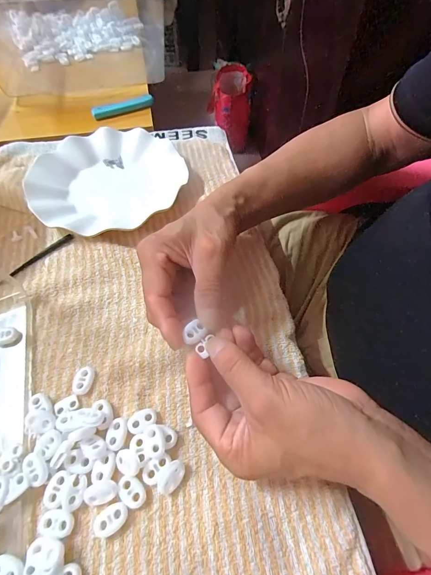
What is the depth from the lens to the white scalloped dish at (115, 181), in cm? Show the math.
Edge pixels: (23, 193), (188, 169)
Physical size parallel to the image plane ≈ 20.8 cm
Size in pixels = √((188 - 23)² + (193 - 169)²) = 167 px
Focal length ≈ 320 px
Depth = focal length · physical size / size in pixels = 320 · 20.8 / 167 = 39.9 cm
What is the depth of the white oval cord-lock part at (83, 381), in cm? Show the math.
Edge pixels: (89, 366), (76, 395)
Physical size parallel to the image plane ≈ 2.7 cm
Size in pixels = √((89 - 76)² + (395 - 366)²) = 32 px
Depth = focal length · physical size / size in pixels = 320 · 2.7 / 32 = 27.0 cm
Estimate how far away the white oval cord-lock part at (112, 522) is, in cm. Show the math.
Edge pixels: (125, 505), (95, 536)
Physical size parallel to the image plane ≈ 2.9 cm
Size in pixels = √((125 - 95)² + (536 - 505)²) = 43 px
Depth = focal length · physical size / size in pixels = 320 · 2.9 / 43 = 21.6 cm
